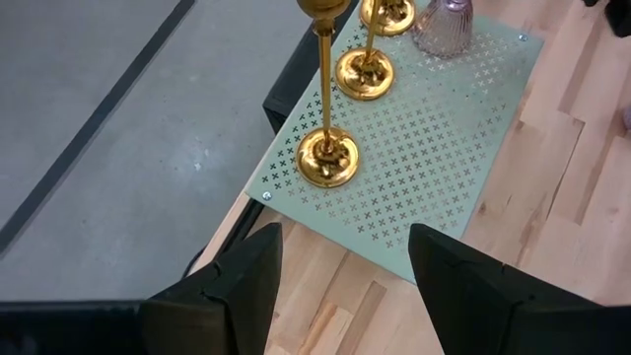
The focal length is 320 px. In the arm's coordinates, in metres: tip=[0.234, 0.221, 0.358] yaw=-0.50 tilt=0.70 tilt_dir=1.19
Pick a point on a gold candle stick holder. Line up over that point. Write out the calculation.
Gold candle stick holder: pixel (327, 153)
Going straight down, the gripper lands at: (351, 281)
Error right in the picture ≈ -0.020 m
Error up in the picture ≈ 0.119 m
Picture right, in the arm's axes = (cos(yaw), sin(yaw)) = (cos(-0.50), sin(-0.50)) = (0.878, -0.479)
Picture up, in the arm's axes = (-sin(yaw), cos(yaw)) = (0.479, 0.878)
Move = error right · picture right + error up · picture up = -0.020 · (0.878, -0.479) + 0.119 · (0.479, 0.878) = (0.039, 0.114) m
Goal = tip + move = (0.234, 0.221) + (0.039, 0.114) = (0.273, 0.335) m
Length of the move = √(0.039² + 0.114²) = 0.120 m
Already lined up (within 0.02 m)? 0.120 ≥ 0.02, so no
